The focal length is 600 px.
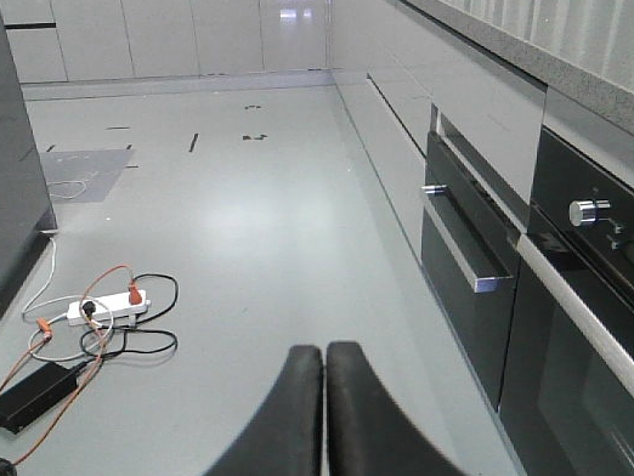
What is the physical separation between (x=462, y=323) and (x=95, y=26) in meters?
3.093

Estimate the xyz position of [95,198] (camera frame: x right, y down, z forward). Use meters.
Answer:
(-0.902, -0.160, 2.456)

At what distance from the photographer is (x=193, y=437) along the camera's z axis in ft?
4.283

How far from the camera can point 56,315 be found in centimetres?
173.2

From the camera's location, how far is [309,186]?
2515mm

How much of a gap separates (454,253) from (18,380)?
109.3 centimetres

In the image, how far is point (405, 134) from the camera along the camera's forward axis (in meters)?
1.854

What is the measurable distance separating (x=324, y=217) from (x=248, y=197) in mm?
363

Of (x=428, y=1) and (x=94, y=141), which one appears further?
(x=94, y=141)

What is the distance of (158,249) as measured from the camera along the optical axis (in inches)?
81.18

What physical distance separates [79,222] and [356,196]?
3.494 feet

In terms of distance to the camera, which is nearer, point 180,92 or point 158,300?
point 158,300

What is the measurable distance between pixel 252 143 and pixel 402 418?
2.971 metres

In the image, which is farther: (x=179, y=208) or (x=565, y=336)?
(x=179, y=208)

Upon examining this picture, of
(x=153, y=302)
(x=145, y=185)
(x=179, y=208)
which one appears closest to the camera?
(x=153, y=302)

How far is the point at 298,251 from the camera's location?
6.645 feet

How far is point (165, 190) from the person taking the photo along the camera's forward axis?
2.504 metres

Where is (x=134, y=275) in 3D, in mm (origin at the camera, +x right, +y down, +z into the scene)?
(-581, 118, 1917)

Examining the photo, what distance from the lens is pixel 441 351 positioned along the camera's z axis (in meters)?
1.549

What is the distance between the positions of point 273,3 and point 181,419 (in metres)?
2.943

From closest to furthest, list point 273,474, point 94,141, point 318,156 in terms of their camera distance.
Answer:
point 273,474, point 318,156, point 94,141

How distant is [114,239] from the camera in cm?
213.4

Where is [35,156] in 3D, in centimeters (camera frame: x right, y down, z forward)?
(-96.3, -28.1, 207.3)
